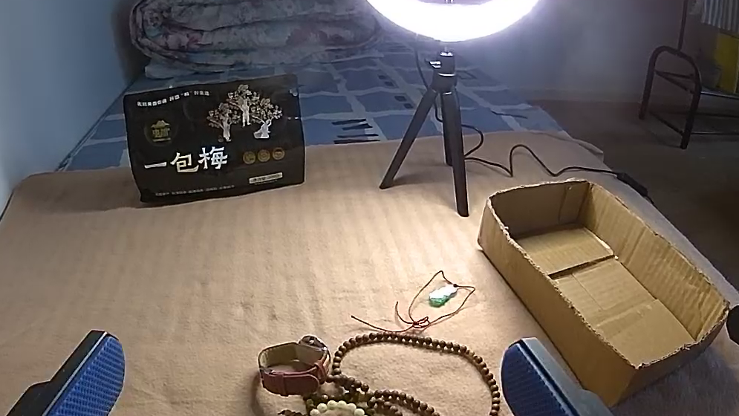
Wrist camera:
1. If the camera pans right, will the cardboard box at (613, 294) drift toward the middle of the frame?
yes
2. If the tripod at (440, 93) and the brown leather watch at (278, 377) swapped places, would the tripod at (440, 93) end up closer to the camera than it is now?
yes
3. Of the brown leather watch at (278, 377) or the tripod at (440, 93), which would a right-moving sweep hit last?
the tripod
